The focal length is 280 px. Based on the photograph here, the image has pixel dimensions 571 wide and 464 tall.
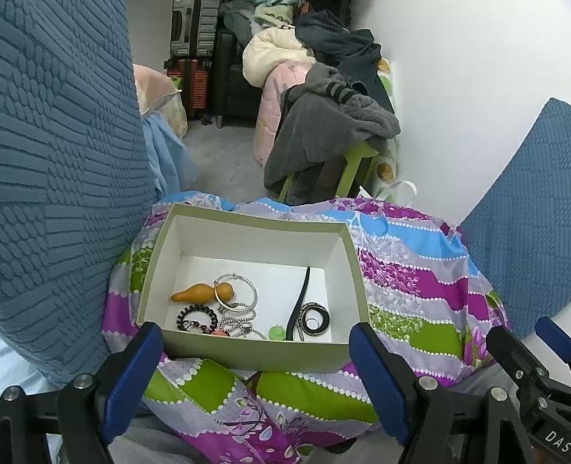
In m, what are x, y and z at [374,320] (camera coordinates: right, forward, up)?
(0.138, 0.393, -0.132)

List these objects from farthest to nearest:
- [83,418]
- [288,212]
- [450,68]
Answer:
[450,68]
[288,212]
[83,418]

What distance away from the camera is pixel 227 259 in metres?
0.424

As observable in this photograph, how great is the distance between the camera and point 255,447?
23.6 centimetres

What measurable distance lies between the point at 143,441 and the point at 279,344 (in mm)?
176

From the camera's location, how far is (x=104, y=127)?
9.31 inches

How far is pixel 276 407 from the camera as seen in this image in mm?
289

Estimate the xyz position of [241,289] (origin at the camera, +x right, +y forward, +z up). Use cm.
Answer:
(-6.3, 39.8, -8.4)

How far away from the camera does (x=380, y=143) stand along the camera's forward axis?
0.828 metres

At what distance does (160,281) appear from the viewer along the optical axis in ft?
1.014

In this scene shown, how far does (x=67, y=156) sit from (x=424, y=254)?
621 mm

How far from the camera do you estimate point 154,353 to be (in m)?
0.092

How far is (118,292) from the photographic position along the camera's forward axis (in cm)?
26.1

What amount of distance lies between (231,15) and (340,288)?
61.68 inches

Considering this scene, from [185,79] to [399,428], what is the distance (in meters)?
1.731

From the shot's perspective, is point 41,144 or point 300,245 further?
point 300,245

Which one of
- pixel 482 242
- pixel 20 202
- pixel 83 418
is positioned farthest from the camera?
pixel 482 242

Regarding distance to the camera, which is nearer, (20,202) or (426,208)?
(20,202)

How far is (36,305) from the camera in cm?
12.9

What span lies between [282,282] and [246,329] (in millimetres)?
97

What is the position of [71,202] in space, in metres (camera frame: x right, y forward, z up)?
(-0.183, 0.188, 0.029)

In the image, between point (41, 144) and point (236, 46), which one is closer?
point (41, 144)

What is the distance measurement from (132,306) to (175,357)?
0.074 metres
